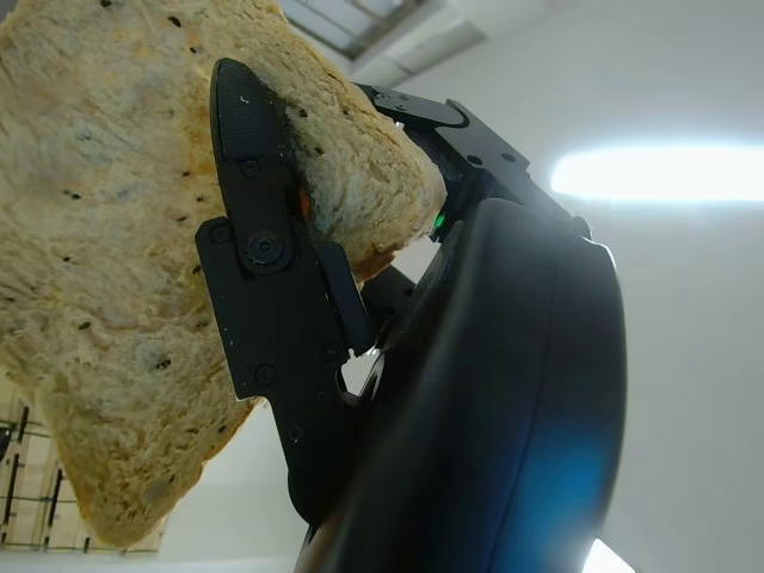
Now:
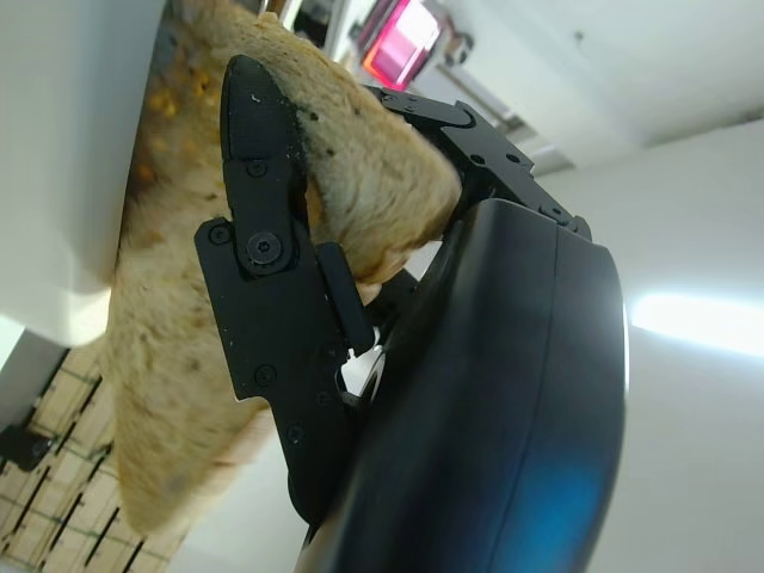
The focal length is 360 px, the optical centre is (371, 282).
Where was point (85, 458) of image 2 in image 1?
[51, 438]
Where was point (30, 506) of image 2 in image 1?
[12, 496]
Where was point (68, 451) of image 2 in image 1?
[31, 435]
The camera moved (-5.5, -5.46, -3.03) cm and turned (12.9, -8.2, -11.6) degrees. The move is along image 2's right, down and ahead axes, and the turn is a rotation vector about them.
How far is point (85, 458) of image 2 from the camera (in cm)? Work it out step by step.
In image 1: (51, 438)
Lens distortion: small
With the camera's turn undone = (51, 438) rotated by (-12.9, 8.2, 11.6) degrees = (76, 454)
Parallax in x = 76 − 85 = -9 px, too small to triangulate
Depth by eye ≈ 256.2 cm
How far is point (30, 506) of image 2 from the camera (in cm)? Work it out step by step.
In image 1: (12, 496)
Lens distortion: too large to triangulate
Depth by eye ≈ 254.5 cm
